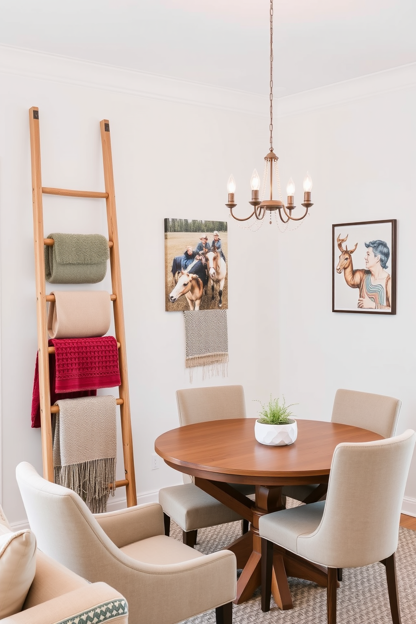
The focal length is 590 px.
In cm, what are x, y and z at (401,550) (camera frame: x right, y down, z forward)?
(106, 130, 321)

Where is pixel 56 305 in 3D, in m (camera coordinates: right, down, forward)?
(-0.84, -0.03, 3.26)

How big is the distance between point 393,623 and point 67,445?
1.81m

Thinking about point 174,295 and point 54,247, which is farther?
point 174,295

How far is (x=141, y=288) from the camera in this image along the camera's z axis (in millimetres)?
3834

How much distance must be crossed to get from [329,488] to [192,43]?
244 centimetres

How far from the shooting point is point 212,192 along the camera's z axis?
416 cm

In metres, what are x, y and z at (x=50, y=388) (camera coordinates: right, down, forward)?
(-0.88, 0.43, 3.30)

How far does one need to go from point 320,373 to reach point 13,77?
276cm

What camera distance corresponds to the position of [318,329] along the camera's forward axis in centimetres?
427

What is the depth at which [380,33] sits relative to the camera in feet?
10.2

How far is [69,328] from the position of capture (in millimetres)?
3285

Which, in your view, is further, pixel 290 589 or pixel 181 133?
pixel 181 133

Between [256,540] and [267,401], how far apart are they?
182 centimetres

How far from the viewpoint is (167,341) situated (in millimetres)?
3961

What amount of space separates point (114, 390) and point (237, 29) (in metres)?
2.20

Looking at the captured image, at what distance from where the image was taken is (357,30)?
307cm

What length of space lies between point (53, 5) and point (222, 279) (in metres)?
2.05

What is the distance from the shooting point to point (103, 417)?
132 inches

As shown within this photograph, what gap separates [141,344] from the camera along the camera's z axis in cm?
384

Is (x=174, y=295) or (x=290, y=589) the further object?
(x=174, y=295)

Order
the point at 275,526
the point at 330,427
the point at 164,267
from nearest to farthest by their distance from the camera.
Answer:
the point at 275,526, the point at 330,427, the point at 164,267

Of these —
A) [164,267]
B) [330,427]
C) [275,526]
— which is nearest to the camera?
[275,526]
